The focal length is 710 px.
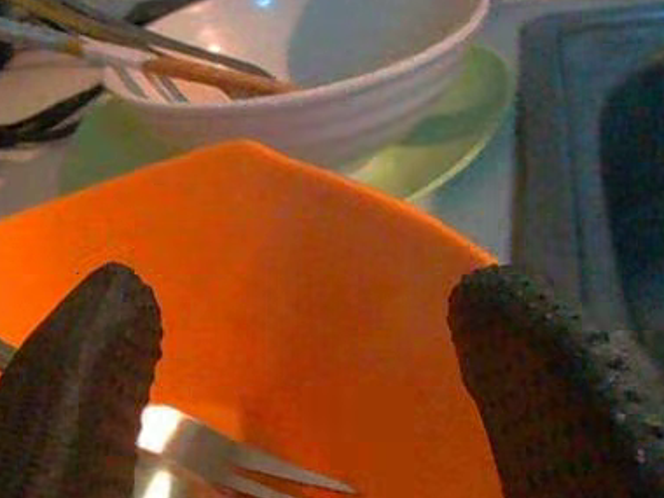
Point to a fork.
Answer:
[238,477]

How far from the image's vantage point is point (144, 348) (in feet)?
0.314

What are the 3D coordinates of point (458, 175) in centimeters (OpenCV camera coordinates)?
(5.3, -3.1, 30.8)

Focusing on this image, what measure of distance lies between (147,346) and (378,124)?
0.593 ft

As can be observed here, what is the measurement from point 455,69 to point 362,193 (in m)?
0.112

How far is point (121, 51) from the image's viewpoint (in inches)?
11.70

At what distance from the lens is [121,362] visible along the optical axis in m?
0.085

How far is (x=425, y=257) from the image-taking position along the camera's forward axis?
0.163 meters

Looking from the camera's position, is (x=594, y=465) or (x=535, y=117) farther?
(x=535, y=117)

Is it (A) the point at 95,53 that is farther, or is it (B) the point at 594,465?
(A) the point at 95,53

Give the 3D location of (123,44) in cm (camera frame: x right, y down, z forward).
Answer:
(-9.5, -9.3, 31.3)

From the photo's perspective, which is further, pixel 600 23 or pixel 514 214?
pixel 600 23

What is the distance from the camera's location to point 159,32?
0.338 meters

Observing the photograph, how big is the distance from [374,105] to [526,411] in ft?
0.588

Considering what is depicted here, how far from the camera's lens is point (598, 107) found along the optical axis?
35.1 cm

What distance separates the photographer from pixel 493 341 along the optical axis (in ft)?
0.313

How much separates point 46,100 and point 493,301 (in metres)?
0.422

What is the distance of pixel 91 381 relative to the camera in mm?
74
